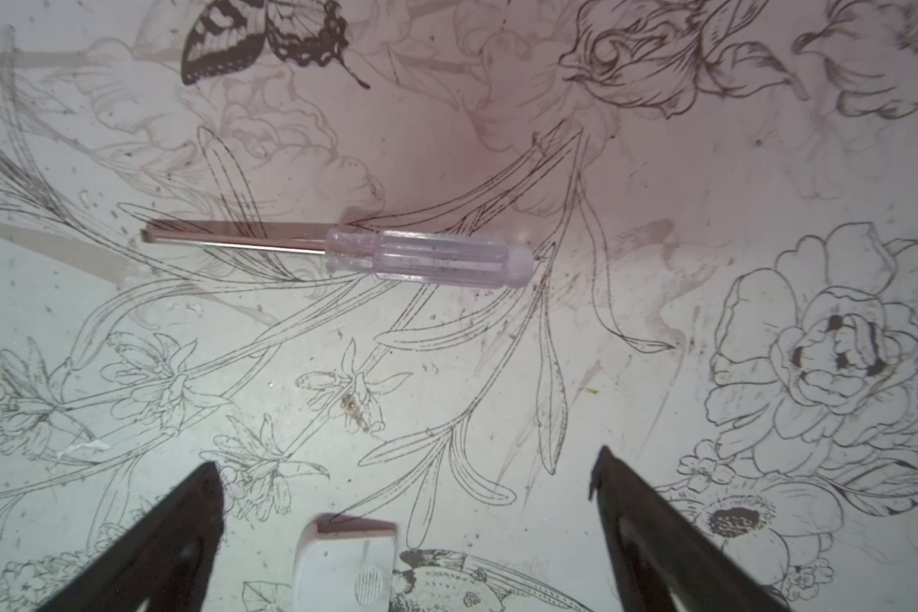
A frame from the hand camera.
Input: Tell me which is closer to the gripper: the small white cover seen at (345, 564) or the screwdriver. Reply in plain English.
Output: Of the small white cover and the screwdriver, the manipulator's fingertips sit nearer to the screwdriver.
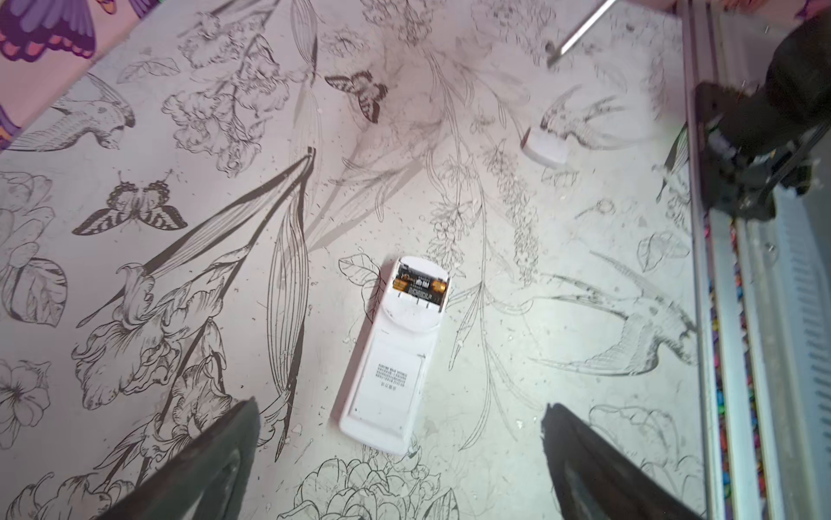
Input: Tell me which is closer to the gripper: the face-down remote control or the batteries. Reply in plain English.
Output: Of the face-down remote control and the batteries, the manipulator's fingertips sit nearer to the face-down remote control.
